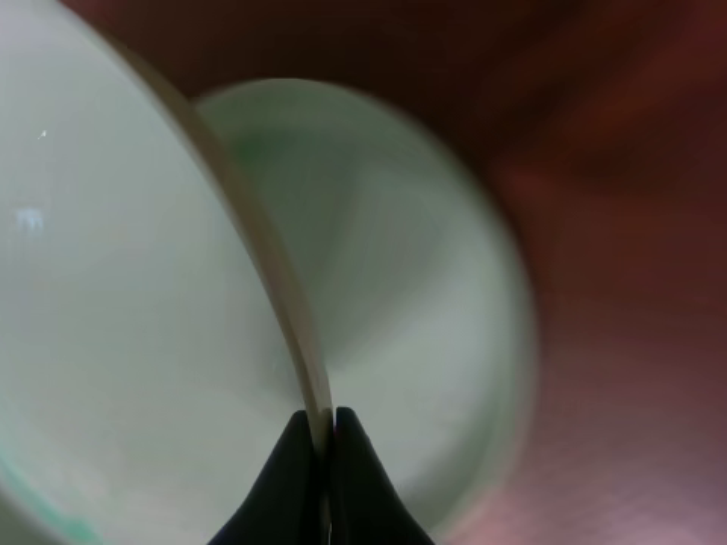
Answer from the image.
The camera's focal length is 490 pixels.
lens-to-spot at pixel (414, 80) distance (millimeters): 170
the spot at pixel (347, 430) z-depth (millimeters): 84
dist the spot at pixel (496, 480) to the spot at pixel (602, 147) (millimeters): 115
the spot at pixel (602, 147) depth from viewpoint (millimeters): 152
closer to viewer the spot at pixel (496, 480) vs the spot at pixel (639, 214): spot at pixel (639, 214)
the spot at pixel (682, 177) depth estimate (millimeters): 145
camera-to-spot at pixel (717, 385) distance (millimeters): 148
